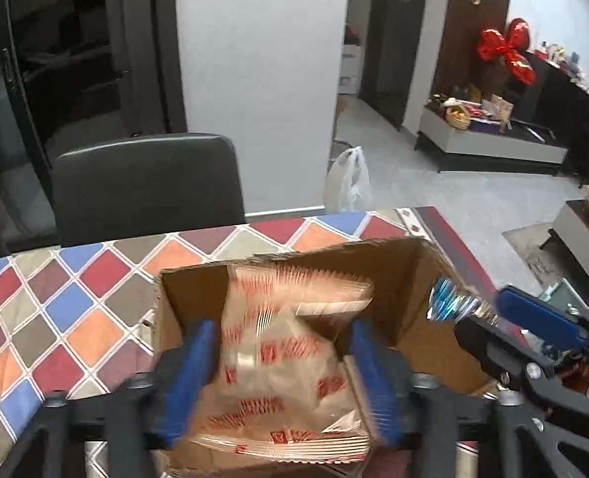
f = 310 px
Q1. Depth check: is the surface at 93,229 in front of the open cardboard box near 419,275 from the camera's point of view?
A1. no

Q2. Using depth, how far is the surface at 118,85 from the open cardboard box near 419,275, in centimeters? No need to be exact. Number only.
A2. 141

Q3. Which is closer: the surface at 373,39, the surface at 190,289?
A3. surface at 190,289

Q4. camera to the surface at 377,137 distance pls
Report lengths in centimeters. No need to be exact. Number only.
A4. 238

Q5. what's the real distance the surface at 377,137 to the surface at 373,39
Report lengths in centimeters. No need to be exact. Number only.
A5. 123

